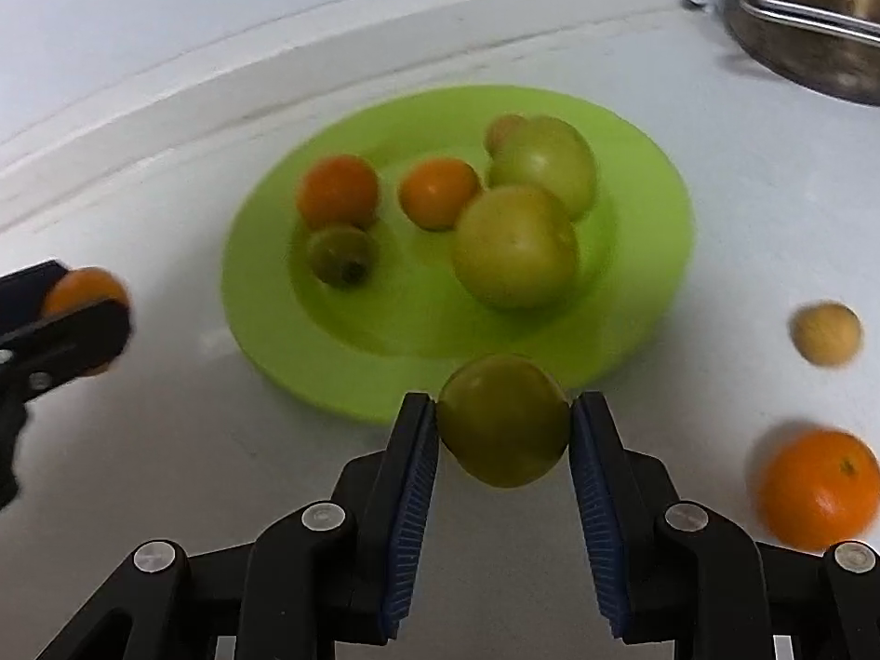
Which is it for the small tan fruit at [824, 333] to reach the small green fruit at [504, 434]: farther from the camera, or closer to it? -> Closer
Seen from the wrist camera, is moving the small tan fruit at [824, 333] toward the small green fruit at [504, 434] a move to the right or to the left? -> Left
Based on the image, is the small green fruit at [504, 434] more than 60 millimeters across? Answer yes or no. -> No
